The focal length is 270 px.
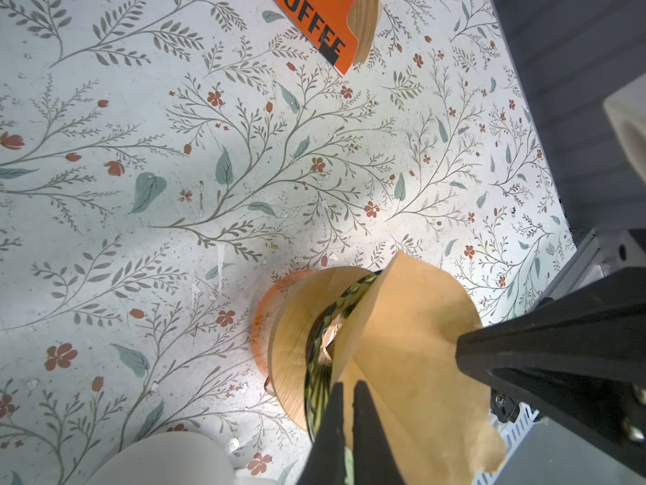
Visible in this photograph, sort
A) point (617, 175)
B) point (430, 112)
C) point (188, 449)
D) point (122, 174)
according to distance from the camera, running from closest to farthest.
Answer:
1. point (188, 449)
2. point (122, 174)
3. point (430, 112)
4. point (617, 175)

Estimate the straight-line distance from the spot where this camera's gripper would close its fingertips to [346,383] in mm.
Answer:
20

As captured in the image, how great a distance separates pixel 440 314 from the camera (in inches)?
5.22

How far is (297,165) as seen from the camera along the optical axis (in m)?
0.279

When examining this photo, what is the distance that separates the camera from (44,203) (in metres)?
0.209

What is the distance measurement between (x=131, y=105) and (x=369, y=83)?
0.237 m

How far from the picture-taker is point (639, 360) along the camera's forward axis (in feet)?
0.253

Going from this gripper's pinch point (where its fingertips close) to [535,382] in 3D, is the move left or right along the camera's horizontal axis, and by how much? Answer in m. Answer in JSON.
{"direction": "right", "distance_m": 0.090}

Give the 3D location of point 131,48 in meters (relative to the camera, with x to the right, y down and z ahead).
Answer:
(-0.152, -0.146, 0.235)

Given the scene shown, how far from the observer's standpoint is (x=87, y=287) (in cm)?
21.4

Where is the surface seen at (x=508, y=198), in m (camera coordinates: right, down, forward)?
(0.291, -0.065, 0.399)

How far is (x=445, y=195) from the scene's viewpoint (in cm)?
35.1

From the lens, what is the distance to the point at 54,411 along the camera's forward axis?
0.665ft

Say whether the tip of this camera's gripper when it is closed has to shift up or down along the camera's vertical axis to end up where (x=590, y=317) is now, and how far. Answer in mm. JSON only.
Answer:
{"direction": "up", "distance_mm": 24}

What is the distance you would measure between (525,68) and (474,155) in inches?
10.49

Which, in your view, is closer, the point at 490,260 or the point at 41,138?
the point at 41,138

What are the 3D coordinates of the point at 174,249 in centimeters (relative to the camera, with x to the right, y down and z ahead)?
(-11.9, 0.5, 23.5)

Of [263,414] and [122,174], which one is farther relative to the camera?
[263,414]

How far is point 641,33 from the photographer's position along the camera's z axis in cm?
34.6

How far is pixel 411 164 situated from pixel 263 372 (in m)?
0.273

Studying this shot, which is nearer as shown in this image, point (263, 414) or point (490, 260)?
point (263, 414)

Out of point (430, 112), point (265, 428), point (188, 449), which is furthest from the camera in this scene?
point (430, 112)

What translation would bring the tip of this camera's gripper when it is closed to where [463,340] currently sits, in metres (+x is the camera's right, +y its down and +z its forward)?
(0.061, -0.006, 0.034)

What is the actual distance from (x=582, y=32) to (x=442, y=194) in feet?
1.191

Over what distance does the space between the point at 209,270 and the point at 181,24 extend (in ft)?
0.660

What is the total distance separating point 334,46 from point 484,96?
0.861 ft

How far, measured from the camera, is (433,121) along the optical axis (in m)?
0.353
